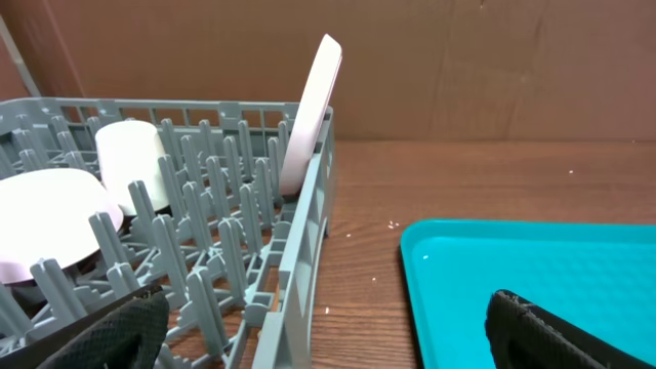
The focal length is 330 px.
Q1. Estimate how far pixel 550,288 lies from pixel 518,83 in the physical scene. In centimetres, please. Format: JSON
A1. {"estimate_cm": 38.2}

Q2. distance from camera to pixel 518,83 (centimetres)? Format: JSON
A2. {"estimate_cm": 55.9}

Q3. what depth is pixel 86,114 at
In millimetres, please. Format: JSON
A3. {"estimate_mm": 502}

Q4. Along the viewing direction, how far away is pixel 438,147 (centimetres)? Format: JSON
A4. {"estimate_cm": 59.2}

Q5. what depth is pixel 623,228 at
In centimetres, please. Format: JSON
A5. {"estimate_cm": 37.2}

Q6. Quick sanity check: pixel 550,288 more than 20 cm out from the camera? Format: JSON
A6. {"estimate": true}

